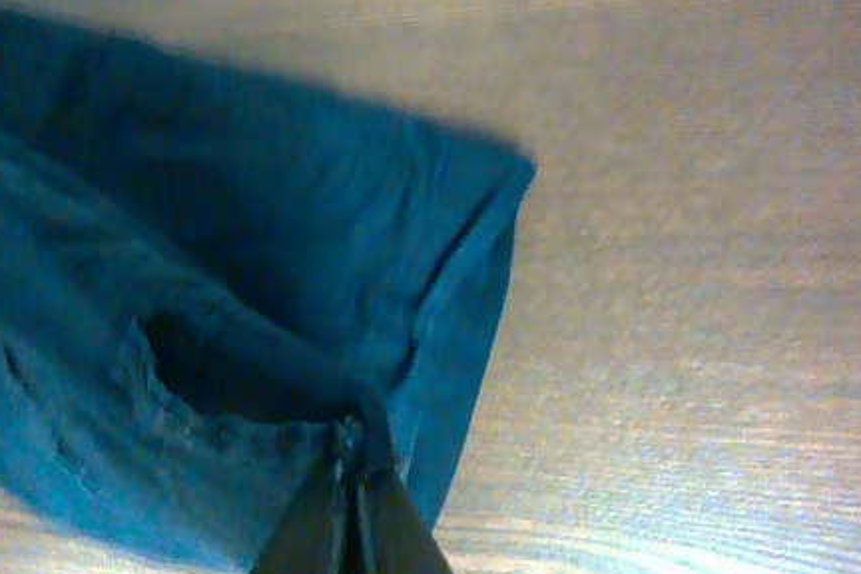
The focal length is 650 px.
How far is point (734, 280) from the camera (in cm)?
29.2
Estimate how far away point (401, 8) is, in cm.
35.1
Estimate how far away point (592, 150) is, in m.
0.32
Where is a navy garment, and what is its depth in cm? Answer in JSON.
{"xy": [224, 202], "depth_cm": 34.3}
